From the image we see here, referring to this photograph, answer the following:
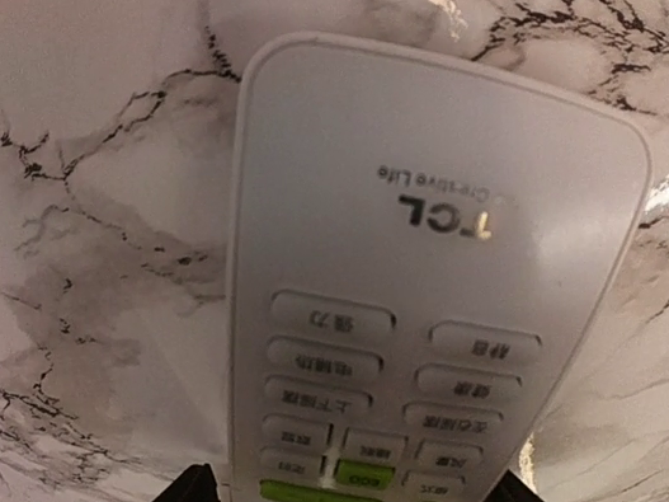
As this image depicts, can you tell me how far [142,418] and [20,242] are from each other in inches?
2.18

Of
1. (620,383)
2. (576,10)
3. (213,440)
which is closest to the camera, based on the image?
(576,10)

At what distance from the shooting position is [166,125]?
0.067m

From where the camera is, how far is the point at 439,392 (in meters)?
0.063

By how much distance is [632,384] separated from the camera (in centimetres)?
7.8

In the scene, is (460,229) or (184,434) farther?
(184,434)

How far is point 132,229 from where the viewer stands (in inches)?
3.01

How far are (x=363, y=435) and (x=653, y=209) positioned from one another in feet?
0.215

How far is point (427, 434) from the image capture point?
68 millimetres

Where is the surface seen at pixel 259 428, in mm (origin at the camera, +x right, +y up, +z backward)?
(-14, -32, -72)

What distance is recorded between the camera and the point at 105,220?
76 millimetres

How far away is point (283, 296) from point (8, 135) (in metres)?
0.070

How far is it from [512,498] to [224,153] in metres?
0.084

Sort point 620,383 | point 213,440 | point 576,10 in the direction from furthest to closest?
point 213,440 → point 620,383 → point 576,10

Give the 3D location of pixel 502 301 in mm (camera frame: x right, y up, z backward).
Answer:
(23, -7, -56)

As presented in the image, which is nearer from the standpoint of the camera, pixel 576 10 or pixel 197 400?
pixel 576 10

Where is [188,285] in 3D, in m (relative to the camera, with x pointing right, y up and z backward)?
(-0.028, -0.007, -0.080)

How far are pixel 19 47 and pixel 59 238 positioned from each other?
0.135 feet

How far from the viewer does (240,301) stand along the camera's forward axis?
61 millimetres

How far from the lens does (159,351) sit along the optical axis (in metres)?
0.089

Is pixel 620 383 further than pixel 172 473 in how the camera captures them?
No

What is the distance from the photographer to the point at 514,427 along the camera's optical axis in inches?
2.60
